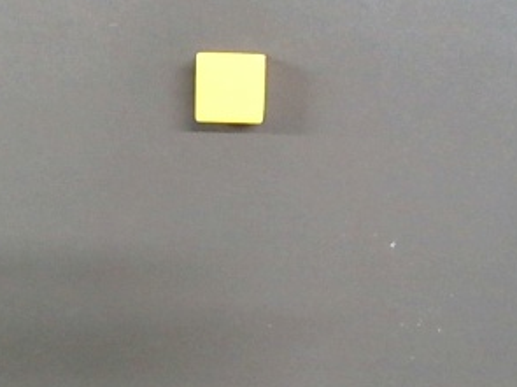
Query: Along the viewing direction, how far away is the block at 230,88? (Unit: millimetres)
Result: 502 mm
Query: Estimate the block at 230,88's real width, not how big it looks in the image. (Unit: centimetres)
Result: 5.6 cm
